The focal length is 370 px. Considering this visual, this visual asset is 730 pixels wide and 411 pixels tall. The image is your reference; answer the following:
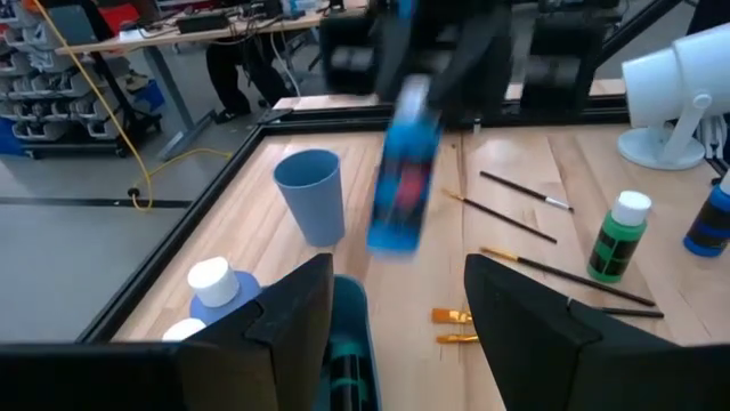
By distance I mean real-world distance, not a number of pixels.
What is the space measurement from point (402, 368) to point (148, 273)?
1.134 feet

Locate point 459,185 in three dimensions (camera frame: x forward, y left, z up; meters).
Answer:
(0.543, -0.134, 0.034)

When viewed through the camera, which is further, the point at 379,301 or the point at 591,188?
the point at 591,188

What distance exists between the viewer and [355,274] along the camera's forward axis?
1.444 feet

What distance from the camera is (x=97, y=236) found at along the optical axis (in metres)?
2.015

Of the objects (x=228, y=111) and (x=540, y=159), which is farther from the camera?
(x=228, y=111)

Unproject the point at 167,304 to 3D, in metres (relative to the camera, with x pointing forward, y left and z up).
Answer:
(0.443, 0.243, -0.115)

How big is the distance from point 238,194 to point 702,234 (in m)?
0.605

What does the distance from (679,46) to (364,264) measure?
47.0cm

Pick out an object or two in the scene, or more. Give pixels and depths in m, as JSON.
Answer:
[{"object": "blue paint bottle", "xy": [402, 171], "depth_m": 0.212}]

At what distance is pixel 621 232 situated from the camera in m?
0.343

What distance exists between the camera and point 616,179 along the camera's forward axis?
0.506 meters

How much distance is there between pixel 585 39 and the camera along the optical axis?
202 mm

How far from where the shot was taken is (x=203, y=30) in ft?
6.493

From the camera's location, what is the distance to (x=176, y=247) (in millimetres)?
515

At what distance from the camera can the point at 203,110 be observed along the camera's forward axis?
3.036 m

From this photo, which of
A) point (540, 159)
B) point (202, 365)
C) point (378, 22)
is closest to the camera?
point (202, 365)
